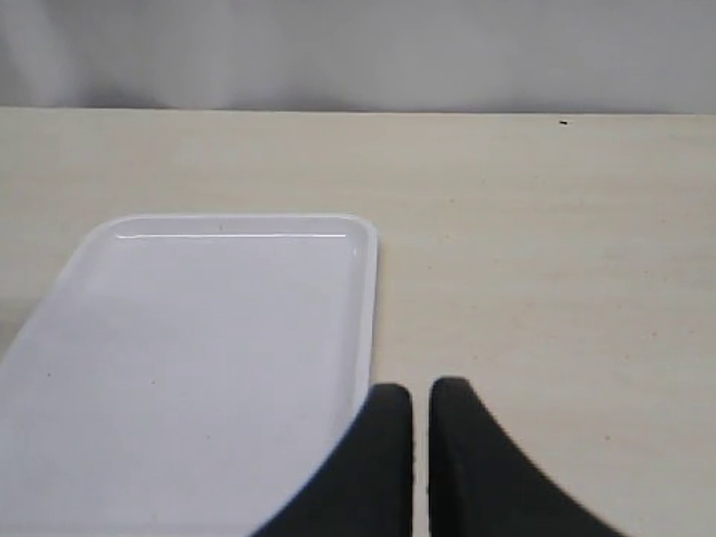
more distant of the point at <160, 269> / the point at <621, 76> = point at <621, 76>
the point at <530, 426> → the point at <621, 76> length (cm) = 42.2
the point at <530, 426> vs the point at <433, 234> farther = point at <433, 234>
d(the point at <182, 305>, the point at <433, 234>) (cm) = 17.6
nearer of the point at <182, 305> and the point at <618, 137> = point at <182, 305>
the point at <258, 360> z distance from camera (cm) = 41.3
